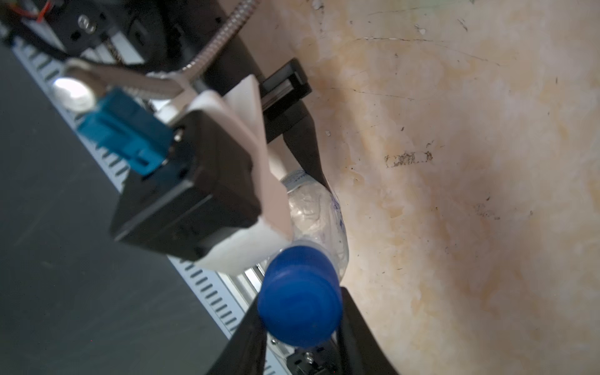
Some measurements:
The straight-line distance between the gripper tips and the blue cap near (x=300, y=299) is 2.7 centimeters.
